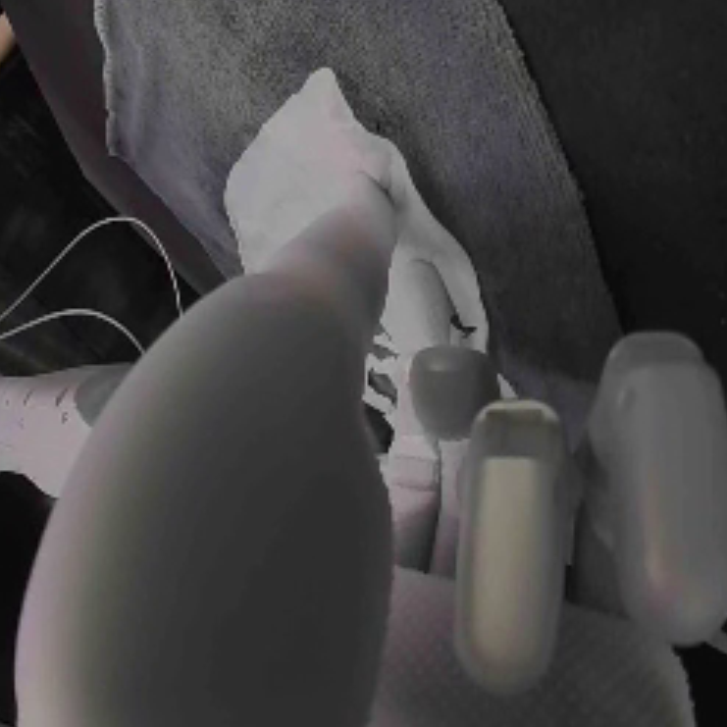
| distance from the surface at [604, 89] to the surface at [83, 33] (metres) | 0.257 |
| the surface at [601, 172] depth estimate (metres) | 0.077 |
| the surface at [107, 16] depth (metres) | 0.131 |
